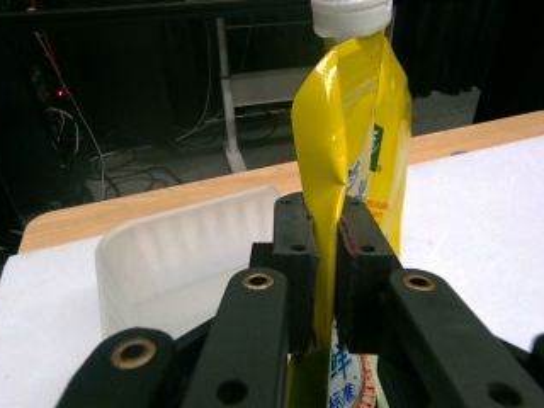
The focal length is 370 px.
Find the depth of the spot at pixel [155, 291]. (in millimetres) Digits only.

255

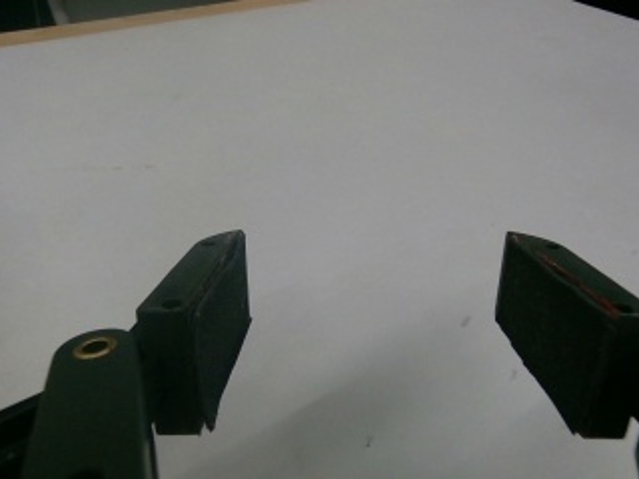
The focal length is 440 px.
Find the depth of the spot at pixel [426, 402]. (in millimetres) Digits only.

125

